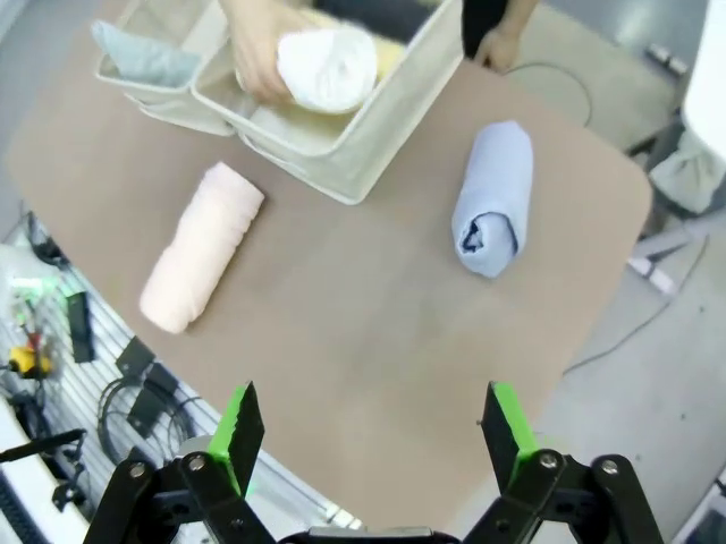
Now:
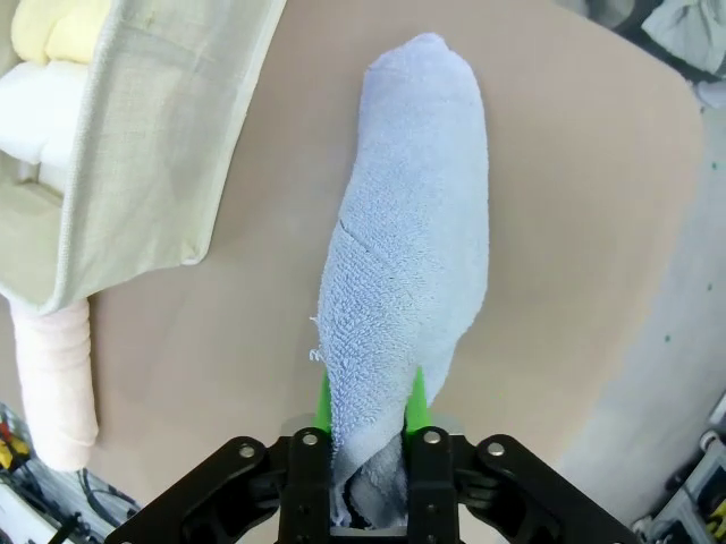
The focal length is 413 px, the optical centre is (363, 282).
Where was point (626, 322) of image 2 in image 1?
[597, 296]
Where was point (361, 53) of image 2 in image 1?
[476, 124]
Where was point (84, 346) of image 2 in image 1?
[241, 235]
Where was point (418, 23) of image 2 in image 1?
[507, 117]
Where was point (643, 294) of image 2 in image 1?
[608, 281]
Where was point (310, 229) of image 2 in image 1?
[429, 201]
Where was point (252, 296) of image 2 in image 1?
[383, 230]
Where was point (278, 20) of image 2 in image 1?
[439, 95]
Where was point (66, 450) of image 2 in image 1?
[178, 307]
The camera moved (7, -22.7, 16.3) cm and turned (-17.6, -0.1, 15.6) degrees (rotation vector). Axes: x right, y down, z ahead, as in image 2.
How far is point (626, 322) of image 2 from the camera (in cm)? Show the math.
In image 1: (597, 296)
Lens distortion: too large to triangulate
Depth ≈ 26.4 cm
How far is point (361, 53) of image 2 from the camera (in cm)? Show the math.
In image 1: (476, 124)
Lens distortion: too large to triangulate
Depth ≈ 24.4 cm
